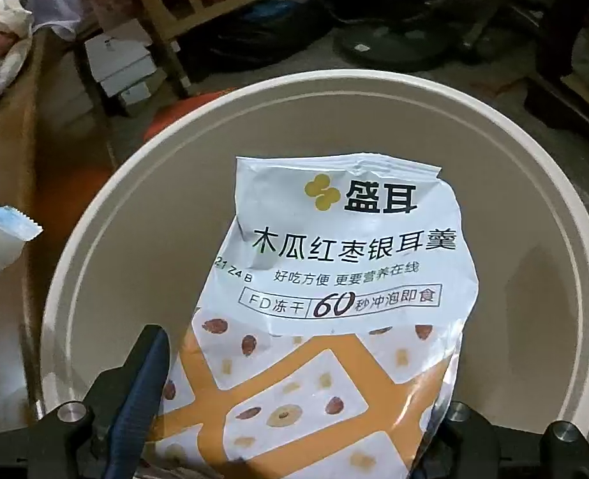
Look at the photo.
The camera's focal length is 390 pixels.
[request] What's the depth of point <452, 129> in this frame, in cm? Reply in plain English.
[reply] The distance from the camera to point <452, 129> is 20.1 cm.
[request] Can you tell how far point <182, 161> is from the camera, in cm? Reply in plain English.
[reply] Judging by eye, point <182, 161> is 23.2 cm from the camera.
[request] Is the camera more than 20 cm away from point <392, 410>? Return a boolean.
[reply] False
[request] Tell which is farther away: point <80, 469> or point <532, 362>. Reply in plain English.
[reply] Of point <80, 469> and point <532, 362>, the one with the larger depth is point <532, 362>.
[request] Estimate how far from the lens point <137, 327> is. Give it in cm. Reply in plain English.
[reply] Point <137, 327> is at a depth of 22.9 cm.
